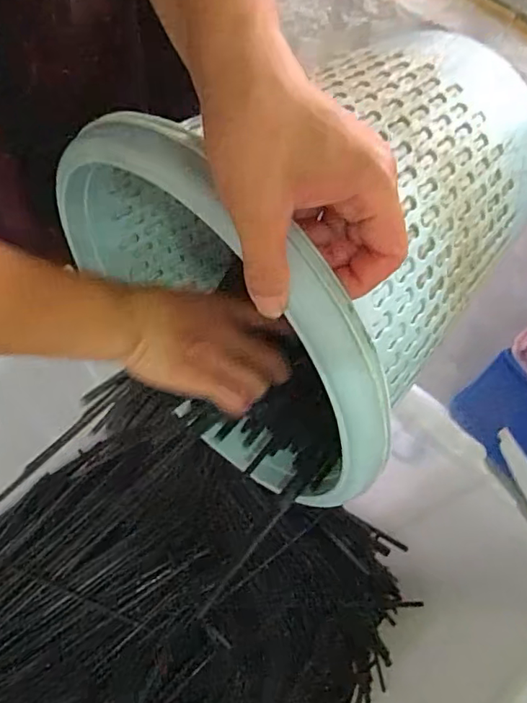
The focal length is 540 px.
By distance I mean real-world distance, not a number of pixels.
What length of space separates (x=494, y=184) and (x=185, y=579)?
55.0cm

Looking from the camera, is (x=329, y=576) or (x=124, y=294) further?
(x=329, y=576)

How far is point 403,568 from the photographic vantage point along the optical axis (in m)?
0.645

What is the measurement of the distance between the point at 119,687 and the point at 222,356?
0.470m

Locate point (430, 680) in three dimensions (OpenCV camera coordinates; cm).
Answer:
(17.9, 35.4, 57.3)

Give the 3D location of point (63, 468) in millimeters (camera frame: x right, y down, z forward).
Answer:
(-260, 152, 695)

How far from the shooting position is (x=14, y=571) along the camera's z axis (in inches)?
25.68

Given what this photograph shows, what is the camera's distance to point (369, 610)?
64.7 cm

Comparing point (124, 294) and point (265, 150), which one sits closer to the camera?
point (265, 150)

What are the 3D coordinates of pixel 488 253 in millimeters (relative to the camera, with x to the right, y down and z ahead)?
(152, -66, 379)

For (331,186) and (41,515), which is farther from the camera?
(41,515)

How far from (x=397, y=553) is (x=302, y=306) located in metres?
0.498

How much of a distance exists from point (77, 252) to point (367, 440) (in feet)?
0.866

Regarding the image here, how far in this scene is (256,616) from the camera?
0.655 m

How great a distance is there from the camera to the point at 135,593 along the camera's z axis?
0.652 meters

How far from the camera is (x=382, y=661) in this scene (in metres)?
0.616

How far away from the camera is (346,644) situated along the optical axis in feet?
2.091

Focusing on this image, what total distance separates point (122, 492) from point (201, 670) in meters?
0.234

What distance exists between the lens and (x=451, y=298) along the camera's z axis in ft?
1.161

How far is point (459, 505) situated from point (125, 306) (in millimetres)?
382

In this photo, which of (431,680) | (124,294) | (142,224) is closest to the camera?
(124,294)

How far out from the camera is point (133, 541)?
26.52 inches

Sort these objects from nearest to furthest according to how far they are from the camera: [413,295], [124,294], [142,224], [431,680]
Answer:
[413,295]
[124,294]
[142,224]
[431,680]
